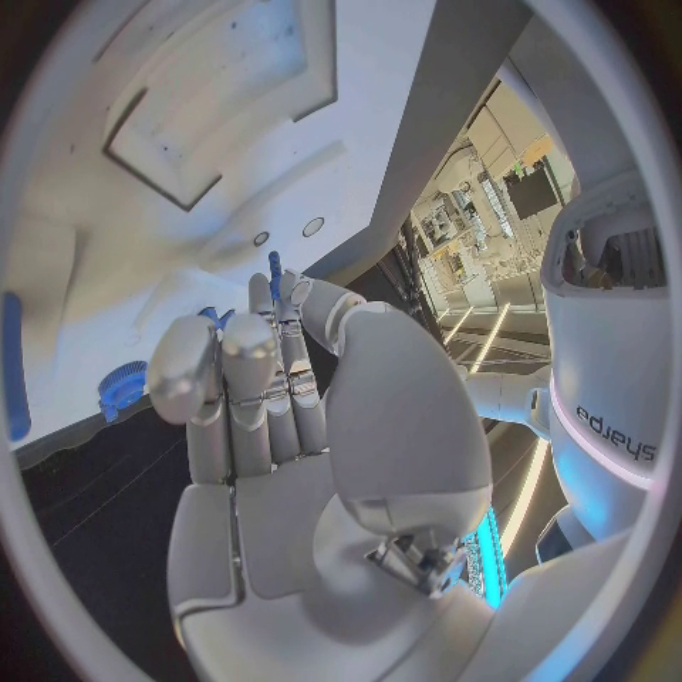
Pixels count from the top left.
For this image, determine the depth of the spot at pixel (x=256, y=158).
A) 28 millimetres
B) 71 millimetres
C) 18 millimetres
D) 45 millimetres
B)
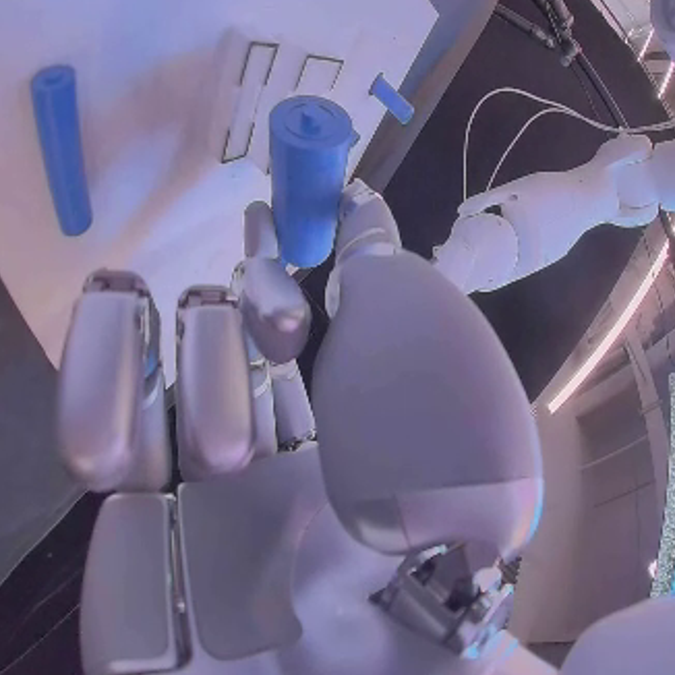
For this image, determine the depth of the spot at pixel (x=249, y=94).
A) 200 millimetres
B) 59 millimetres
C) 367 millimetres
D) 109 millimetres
D)
